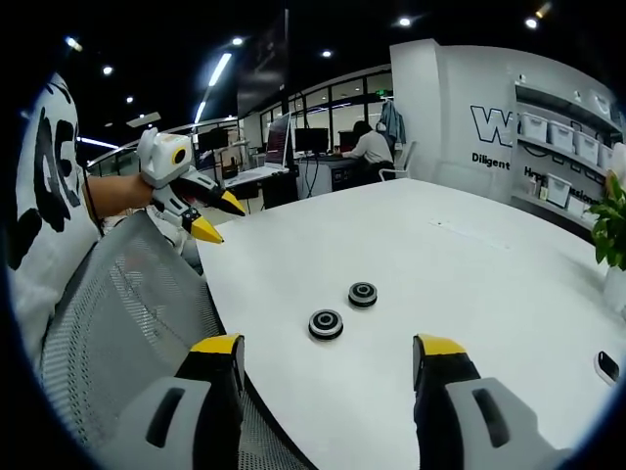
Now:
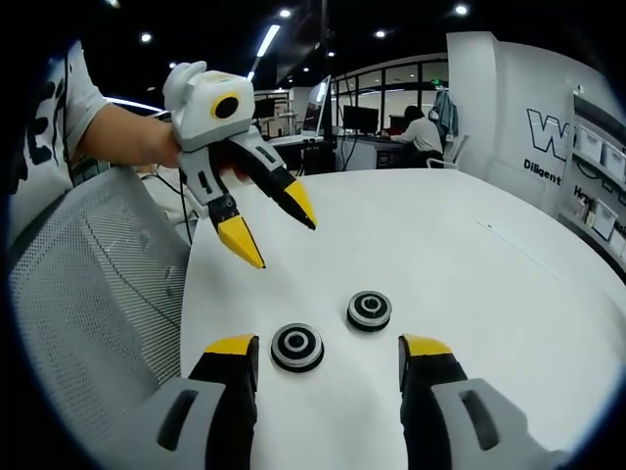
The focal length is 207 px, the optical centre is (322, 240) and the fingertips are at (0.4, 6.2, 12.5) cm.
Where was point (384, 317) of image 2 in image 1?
[373, 296]
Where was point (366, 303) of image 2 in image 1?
[360, 289]
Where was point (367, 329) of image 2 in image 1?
[363, 305]
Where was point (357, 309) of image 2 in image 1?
[355, 293]
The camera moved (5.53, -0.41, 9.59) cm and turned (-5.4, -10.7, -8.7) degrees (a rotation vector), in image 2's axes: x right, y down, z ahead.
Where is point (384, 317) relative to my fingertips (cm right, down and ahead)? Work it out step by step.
Match in image 1: (373, 296)
Lens distortion: too large to triangulate
Estimated depth ≈ 17.2 cm
Right of the camera ≈ 5.7 cm
Down from the camera ≈ 7.0 cm
From the fingertips = (right, down, depth) - fingertips = (5.7, 7.0, 17.2) - (0.4, 6.2, 12.5) = (5.3, 0.8, 4.7) cm
Would the fingertips close on that exact spot? no
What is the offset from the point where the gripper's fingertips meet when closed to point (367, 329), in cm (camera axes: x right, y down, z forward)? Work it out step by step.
Match in image 1: (363, 305)
Lens distortion: small
Without the rotation = (363, 305) rotated by (5.4, 10.7, 8.7) degrees = (394, 295)
Parallax in y = 295 - 329 = -34 px
Pixels from centre = 295 - 240 = 55 px
Depth = (focal length * move down - pixels from centre * move ahead) / parallax = (207 * (-0.41) - 55 * 9.59) / (-34) = (-84.87 - 527.45) / (-34) = -612.32 / (-34) = 18.0 cm
Right of the camera ≈ 4.3 cm
Down from the camera ≈ 8.4 cm
From the fingertips = (right, down, depth) - fingertips = (4.3, 8.4, 18.0) - (0.4, 6.2, 12.5) = (3.9, 2.2, 5.5) cm
Would the fingertips close on that exact spot? no
